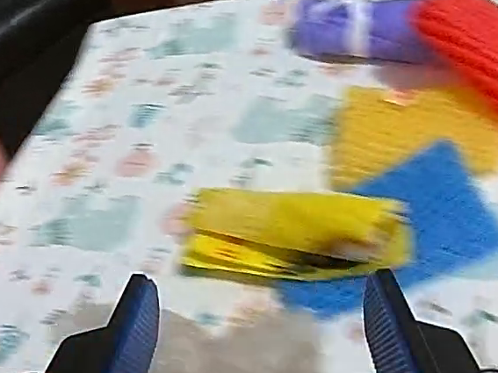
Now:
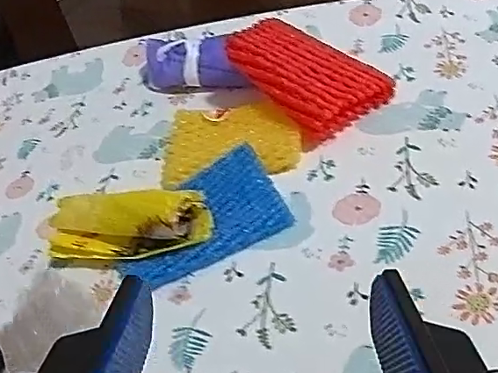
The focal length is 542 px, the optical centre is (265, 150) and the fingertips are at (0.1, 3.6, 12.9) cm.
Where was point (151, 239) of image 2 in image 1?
[330, 258]
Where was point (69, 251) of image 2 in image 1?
[211, 260]
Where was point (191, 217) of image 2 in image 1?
[388, 234]
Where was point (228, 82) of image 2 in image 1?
[402, 57]
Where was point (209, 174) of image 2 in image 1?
[403, 175]
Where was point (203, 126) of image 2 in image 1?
[381, 110]
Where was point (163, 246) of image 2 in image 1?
[344, 266]
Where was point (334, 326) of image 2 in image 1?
out of view
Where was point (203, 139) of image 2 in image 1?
[384, 125]
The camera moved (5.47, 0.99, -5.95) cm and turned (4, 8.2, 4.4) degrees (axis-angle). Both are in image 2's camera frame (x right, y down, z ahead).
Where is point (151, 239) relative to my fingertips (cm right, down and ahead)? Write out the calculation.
Same point in image 1: (330, 258)
Lens distortion: small
Without the rotation = (330, 258) rotated by (-4, -8.2, -4.4) degrees = (262, 295)
Shift in x = 262 - 151 = 111 px
Pixels from centre = 262 - 265 = -3 px
Depth = (focal length · move right - pixels from centre · move ahead) / shift = (542 · 5.47 - (-3) · (-5.95)) / 111 = (2964.74 - 17.85) / 111 = 2946.89 / 111 = 26.5 cm
Right of the camera ≈ -5.7 cm
Down from the camera ≈ 4.5 cm
Offset = (right, down, depth) - fingertips = (-5.7, 4.5, 26.5) - (0.1, 3.6, 12.9) = (-5.8, 0.9, 13.6) cm
Is that point where the fingertips would close? no
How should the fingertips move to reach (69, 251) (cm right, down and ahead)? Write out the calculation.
Same point in image 1: (211, 260)
Lens distortion: too large to triangulate
Depth ≈ 26.8 cm
Right of the camera ≈ -10.3 cm
Down from the camera ≈ 5.3 cm
Offset = (right, down, depth) - fingertips = (-10.3, 5.3, 26.8) - (0.1, 3.6, 12.9) = (-10.4, 1.7, 13.9) cm
Is that point where the fingertips would close? no
